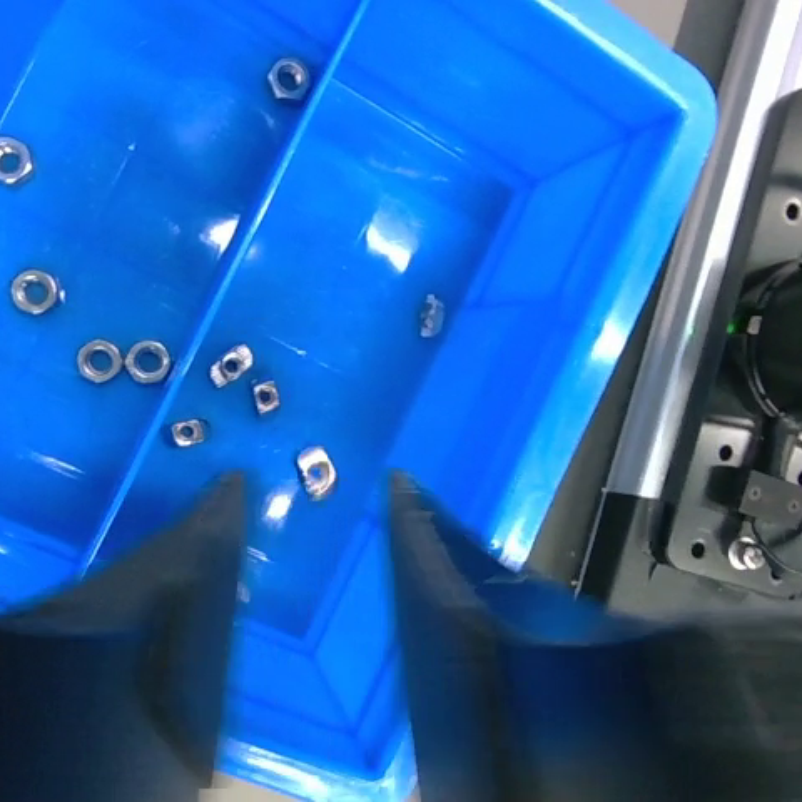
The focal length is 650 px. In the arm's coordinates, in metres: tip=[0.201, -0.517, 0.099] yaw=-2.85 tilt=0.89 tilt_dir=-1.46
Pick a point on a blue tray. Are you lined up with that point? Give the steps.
Blue tray: pixel (495, 157)
Spot straight below the gripper: (269, 459)
Error right in the picture ≈ 0.077 m
Error up in the picture ≈ 0.102 m
Picture right, in the arm's axes = (cos(yaw), sin(yaw)) = (cos(-2.85), sin(-2.85)) = (-0.958, -0.287)
Picture up, in the arm's axes = (-sin(yaw), cos(yaw)) = (0.287, -0.958)
Move = error right · picture right + error up · picture up = 0.077 · (-0.958, -0.287) + 0.102 · (0.287, -0.958) = (-0.044, -0.120) m
New position = tip + move = (0.201, -0.517) + (-0.044, -0.120) = (0.157, -0.637) m
Distance to move = √((-0.044)² + (-0.120)²) = 0.128 m
Lined up (within 0.02 m)? 0.128 ≥ 0.02, so no
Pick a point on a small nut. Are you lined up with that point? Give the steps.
Small nut: pixel (288, 79)
Spot straight below the gripper: (269, 459)
Error right in the picture ≈ 0.007 m
Error up in the picture ≈ 0.126 m
Picture right, in the arm's axes = (cos(yaw), sin(yaw)) = (cos(-2.85), sin(-2.85)) = (-0.958, -0.287)
Picture up, in the arm's axes = (-sin(yaw), cos(yaw)) = (0.287, -0.958)
Move = error right · picture right + error up · picture up = 0.007 · (-0.958, -0.287) + 0.126 · (0.287, -0.958) = (0.029, -0.123) m
New position = tip + move = (0.201, -0.517) + (0.029, -0.123) = (0.230, -0.640) m
Distance to move = √(0.029² + (-0.123)²) = 0.126 m
Lined up (within 0.02 m)? 0.126 ≥ 0.02, so no
